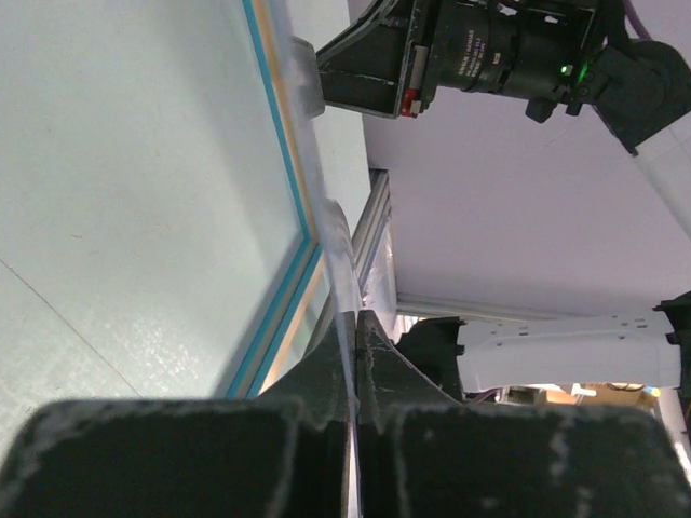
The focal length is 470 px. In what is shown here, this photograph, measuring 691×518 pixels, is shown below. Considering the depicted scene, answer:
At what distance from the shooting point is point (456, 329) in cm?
48.8

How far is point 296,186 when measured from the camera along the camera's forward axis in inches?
15.55

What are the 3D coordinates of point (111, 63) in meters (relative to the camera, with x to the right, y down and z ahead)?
(-0.101, -0.085, 0.203)

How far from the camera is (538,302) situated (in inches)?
32.91

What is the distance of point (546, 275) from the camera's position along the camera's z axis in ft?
2.58

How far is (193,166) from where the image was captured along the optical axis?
0.869 feet

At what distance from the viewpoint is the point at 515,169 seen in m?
0.67

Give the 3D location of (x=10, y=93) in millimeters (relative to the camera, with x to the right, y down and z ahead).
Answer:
(-116, -57, 163)

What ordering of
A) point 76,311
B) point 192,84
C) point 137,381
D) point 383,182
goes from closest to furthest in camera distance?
point 76,311
point 137,381
point 192,84
point 383,182

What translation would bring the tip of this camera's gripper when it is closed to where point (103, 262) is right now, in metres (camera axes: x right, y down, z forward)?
(-0.111, -0.018, 0.059)

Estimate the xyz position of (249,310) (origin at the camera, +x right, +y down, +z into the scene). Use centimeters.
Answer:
(-7.0, 3.8, 34.4)

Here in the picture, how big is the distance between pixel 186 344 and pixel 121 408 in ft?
0.83

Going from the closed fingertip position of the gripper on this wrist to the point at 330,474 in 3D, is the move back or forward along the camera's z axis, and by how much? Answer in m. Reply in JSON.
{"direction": "back", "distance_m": 0.101}

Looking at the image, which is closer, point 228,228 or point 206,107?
point 206,107

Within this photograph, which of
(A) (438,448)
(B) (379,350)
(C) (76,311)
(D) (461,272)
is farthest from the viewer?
(D) (461,272)

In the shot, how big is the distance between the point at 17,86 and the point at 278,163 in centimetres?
21.2

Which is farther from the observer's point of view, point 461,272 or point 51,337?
point 461,272

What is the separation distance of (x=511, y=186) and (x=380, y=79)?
1.407 ft

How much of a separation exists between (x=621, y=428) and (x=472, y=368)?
1.496 ft

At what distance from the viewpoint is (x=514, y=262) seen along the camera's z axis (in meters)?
0.78

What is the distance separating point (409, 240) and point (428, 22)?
0.53 metres

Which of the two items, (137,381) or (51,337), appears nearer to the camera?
(51,337)

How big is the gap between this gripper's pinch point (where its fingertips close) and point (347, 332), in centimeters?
3.3

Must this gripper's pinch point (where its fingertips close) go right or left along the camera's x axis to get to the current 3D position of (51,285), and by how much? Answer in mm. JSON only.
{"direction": "left", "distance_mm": 119}

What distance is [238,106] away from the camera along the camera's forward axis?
0.30 m

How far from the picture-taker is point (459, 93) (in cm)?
61.0

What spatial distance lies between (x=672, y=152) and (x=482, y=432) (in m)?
0.38
